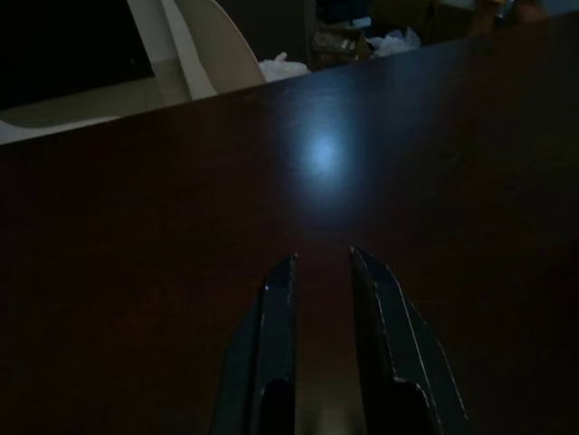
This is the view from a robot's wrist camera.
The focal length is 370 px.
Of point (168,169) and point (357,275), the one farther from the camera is point (168,169).
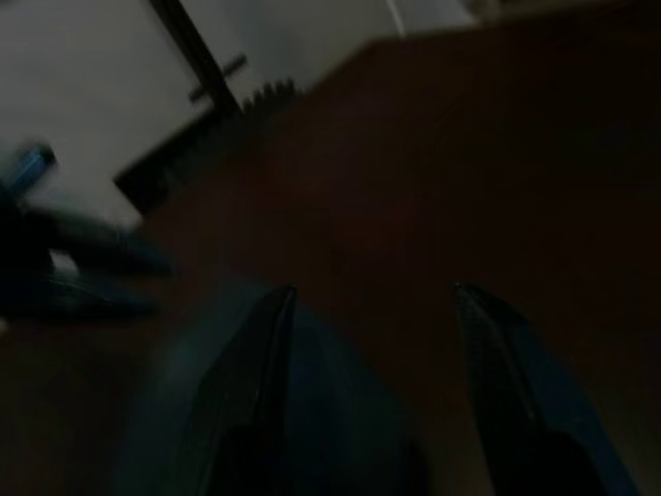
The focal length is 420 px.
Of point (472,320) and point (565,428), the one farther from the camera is point (472,320).
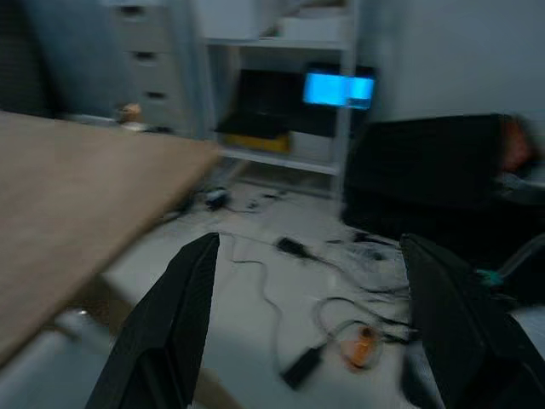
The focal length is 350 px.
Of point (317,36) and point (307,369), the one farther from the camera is point (317,36).
